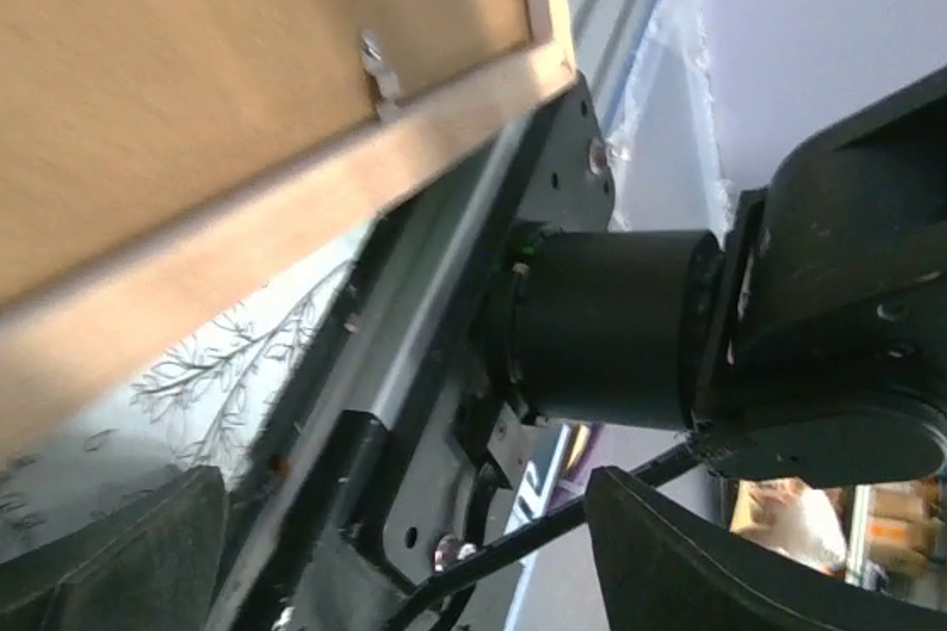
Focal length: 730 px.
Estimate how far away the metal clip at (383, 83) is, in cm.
17.0
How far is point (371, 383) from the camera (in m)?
0.20
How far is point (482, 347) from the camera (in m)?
0.23
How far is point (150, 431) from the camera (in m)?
0.14
